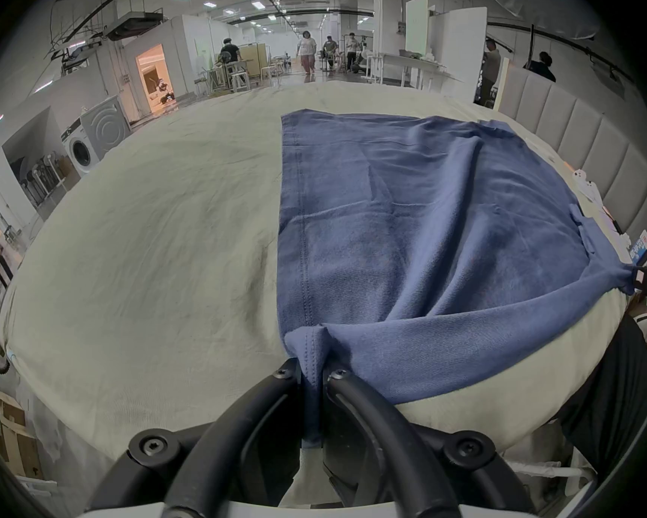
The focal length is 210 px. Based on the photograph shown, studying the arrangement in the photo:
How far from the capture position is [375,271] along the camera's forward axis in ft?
0.450

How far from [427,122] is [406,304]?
1.248 ft

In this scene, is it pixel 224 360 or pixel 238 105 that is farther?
pixel 238 105

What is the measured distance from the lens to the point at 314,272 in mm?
138

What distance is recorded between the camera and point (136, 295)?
0.127m

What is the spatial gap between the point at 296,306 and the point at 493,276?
151 mm

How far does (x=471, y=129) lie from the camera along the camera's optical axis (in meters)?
0.328

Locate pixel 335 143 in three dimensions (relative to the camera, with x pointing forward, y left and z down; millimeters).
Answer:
(249, -17, -147)

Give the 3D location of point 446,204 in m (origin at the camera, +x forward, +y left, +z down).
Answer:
(0.175, -0.113, -0.051)

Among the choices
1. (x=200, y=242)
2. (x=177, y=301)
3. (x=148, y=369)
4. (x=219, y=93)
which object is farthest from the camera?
(x=219, y=93)

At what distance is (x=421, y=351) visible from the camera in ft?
0.322

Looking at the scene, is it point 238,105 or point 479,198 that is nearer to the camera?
point 479,198

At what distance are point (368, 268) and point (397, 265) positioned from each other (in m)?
0.022

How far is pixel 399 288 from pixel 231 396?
119mm

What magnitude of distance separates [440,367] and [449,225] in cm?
11.1

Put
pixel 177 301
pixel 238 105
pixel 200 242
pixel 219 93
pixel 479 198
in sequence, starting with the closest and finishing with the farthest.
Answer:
1. pixel 177 301
2. pixel 200 242
3. pixel 479 198
4. pixel 238 105
5. pixel 219 93

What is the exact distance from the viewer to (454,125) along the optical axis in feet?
1.097

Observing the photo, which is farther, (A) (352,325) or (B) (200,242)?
(B) (200,242)

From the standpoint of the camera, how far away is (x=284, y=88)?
2.100 ft

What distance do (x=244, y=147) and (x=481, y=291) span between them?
0.316 meters

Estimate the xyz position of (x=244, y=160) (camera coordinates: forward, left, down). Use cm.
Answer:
(23.8, 9.7, -12.5)

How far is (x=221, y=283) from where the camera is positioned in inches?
5.33

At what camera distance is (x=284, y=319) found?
121 millimetres
